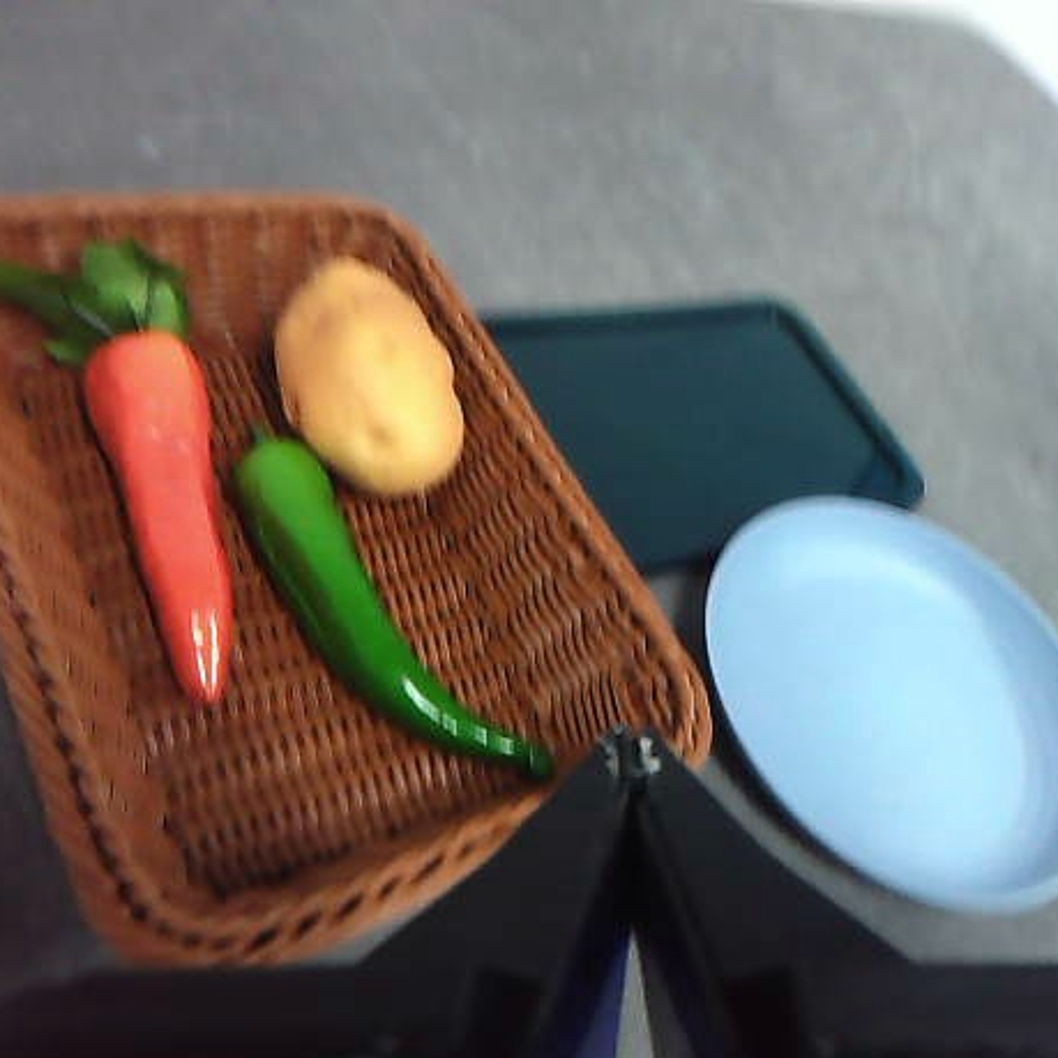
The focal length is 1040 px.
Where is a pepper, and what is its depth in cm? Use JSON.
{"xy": [349, 605], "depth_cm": 35.4}
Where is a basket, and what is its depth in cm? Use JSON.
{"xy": [14, 577], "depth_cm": 30.1}
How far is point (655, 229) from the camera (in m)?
0.634
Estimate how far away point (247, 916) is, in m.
0.274
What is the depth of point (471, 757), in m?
0.358
